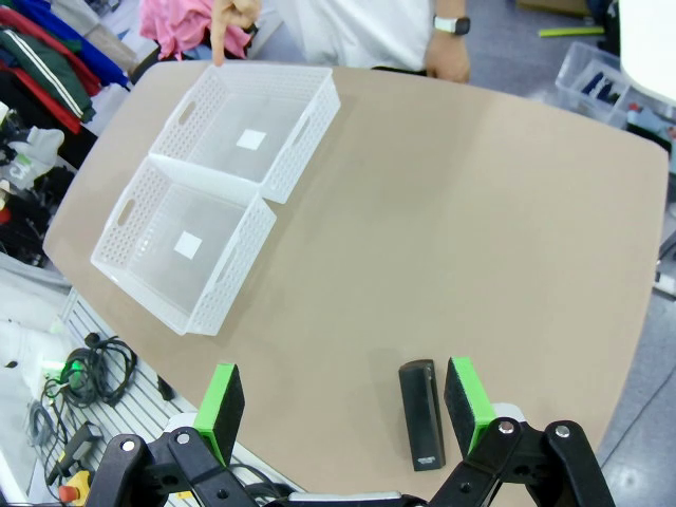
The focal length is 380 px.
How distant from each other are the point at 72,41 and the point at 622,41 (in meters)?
2.071

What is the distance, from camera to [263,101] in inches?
25.56

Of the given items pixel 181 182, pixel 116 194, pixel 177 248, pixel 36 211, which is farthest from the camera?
pixel 36 211

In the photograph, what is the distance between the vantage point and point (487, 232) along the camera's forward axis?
17.20 inches

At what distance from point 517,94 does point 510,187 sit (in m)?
1.368

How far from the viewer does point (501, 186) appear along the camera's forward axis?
0.450 meters

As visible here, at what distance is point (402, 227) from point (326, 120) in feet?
0.710

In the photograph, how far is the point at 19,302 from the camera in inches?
56.98

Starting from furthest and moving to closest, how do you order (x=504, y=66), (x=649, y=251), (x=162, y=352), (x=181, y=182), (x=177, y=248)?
1. (x=504, y=66)
2. (x=181, y=182)
3. (x=177, y=248)
4. (x=162, y=352)
5. (x=649, y=251)

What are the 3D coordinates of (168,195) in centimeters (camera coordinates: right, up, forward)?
(-31.1, 11.8, 65.0)

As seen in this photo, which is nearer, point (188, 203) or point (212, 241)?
point (212, 241)

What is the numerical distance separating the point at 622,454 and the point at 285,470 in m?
1.155

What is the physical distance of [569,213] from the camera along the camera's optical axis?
407mm

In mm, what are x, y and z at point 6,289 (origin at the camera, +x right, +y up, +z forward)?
(-1611, -142, 1358)

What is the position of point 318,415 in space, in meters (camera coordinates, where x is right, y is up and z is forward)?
(-0.024, -0.184, 0.432)

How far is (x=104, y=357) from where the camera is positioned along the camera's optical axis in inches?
29.97

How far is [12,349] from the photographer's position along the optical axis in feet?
2.101

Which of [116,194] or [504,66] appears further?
[504,66]

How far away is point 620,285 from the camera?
0.358 m

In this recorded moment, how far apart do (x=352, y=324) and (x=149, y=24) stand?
8.058 feet

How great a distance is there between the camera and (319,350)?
460 mm

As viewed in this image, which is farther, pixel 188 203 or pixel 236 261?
pixel 188 203

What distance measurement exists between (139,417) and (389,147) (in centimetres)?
70.4
